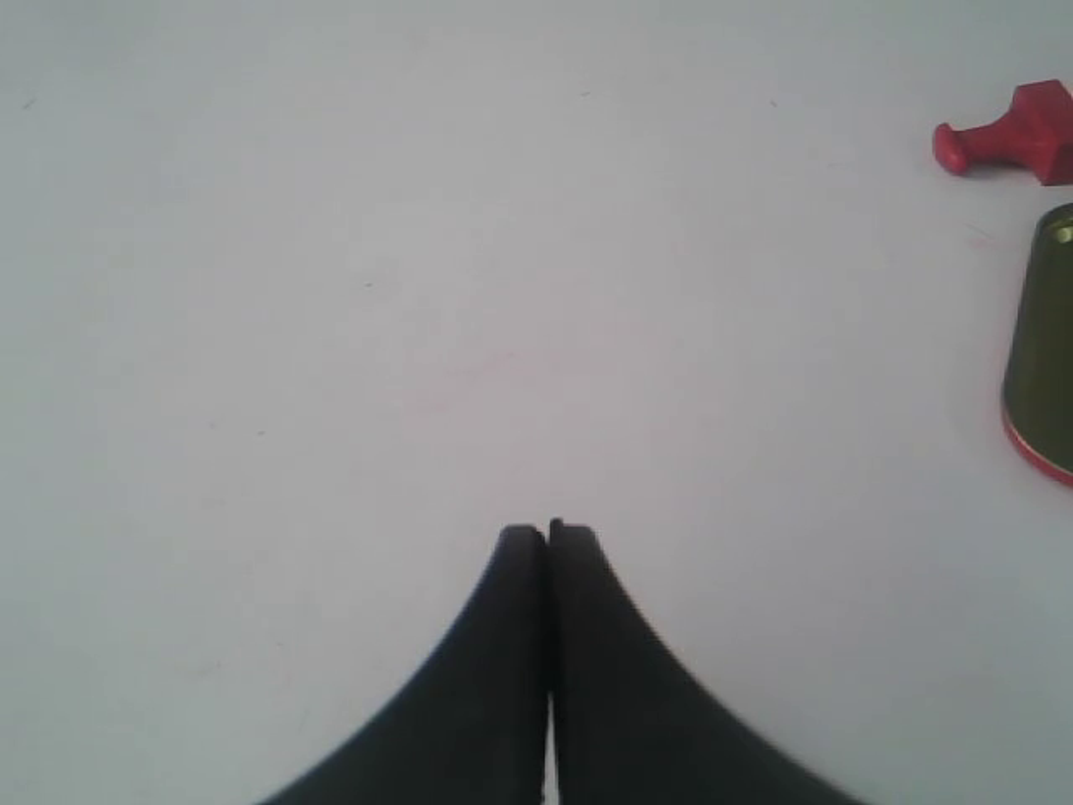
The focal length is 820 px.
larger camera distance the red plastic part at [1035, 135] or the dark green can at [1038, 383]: The red plastic part
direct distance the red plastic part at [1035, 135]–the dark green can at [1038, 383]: 127 millimeters
